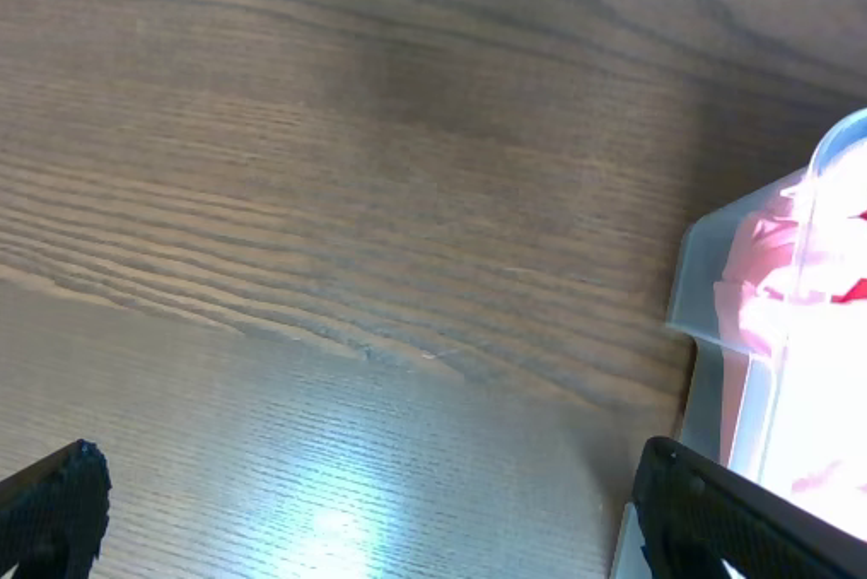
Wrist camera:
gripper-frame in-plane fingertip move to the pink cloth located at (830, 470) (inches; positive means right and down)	7.8, 4.0
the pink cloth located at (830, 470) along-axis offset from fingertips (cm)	9.8
